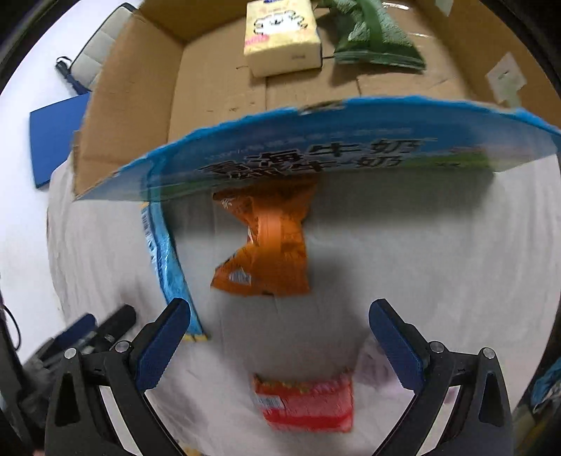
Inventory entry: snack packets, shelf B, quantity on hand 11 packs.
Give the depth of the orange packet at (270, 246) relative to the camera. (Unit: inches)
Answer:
5.6in.
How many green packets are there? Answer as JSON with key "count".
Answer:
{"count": 1}
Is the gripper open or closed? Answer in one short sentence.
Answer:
The gripper is open.
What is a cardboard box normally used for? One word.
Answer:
Storage
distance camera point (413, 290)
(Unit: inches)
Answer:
5.6in.
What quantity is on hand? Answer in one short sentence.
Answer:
There are 11 packs on hand.
